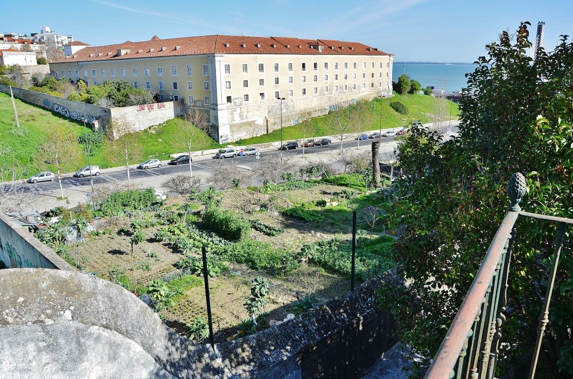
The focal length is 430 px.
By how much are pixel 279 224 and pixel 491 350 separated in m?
17.5

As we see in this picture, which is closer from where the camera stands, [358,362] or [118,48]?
[358,362]

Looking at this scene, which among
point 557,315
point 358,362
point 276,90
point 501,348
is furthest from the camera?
point 276,90

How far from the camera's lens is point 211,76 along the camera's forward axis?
46031 millimetres

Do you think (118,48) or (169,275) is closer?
(169,275)

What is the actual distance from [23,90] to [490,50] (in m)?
58.7

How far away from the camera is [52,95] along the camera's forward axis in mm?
49250

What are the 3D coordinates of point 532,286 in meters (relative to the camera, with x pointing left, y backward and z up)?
(-3.21, -5.59, -1.27)

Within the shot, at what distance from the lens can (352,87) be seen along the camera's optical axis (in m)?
64.7

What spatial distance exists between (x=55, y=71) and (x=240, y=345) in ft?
234

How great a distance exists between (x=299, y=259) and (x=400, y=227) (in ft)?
22.2

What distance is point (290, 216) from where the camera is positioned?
73.2 ft

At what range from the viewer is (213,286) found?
1367 cm

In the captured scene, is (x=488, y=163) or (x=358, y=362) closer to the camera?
(x=488, y=163)

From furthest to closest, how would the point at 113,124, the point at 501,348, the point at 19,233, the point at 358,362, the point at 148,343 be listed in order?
the point at 113,124
the point at 19,233
the point at 358,362
the point at 148,343
the point at 501,348

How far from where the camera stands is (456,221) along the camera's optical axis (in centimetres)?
579

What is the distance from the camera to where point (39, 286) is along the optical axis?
19.6ft

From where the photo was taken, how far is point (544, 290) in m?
5.73

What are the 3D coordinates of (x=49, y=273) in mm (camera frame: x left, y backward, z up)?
(3375, -6094, -1198)

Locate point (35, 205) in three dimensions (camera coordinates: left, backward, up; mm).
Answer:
(16338, -27875, -1044)

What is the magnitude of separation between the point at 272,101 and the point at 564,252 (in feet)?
165

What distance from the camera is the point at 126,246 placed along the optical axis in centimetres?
1797

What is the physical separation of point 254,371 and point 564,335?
16.4ft
